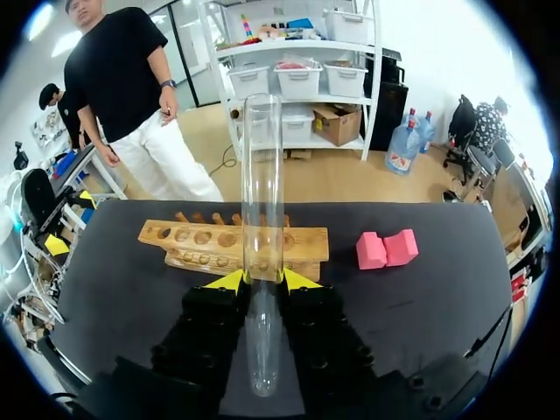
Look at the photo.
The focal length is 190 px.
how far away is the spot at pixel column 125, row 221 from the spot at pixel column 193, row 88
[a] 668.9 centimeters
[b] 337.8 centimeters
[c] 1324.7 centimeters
b

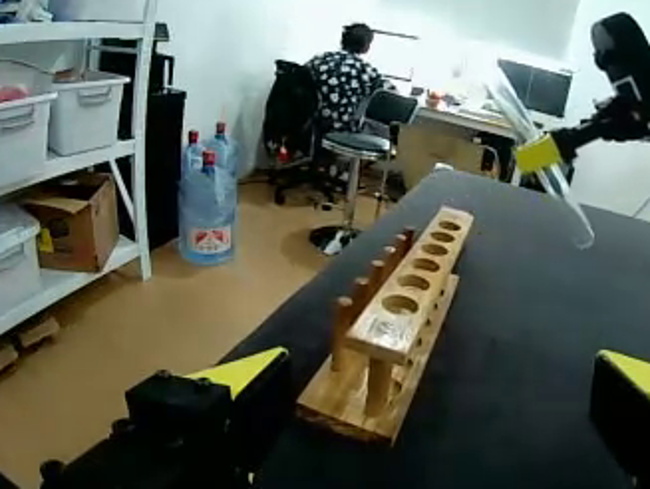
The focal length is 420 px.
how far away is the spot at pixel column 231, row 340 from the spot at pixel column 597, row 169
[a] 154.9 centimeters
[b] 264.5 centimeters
b

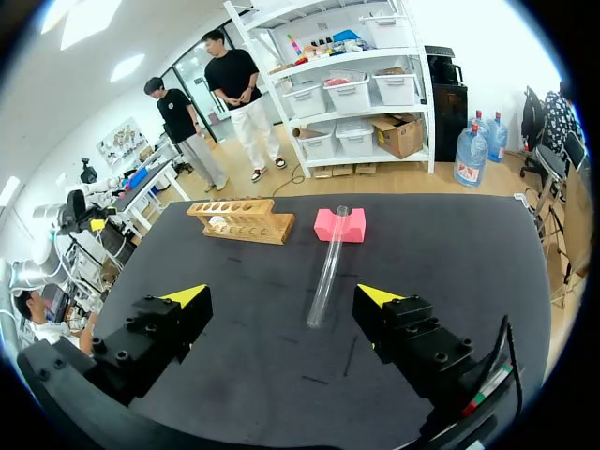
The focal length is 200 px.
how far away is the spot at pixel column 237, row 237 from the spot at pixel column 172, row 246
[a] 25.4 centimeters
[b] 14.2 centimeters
a

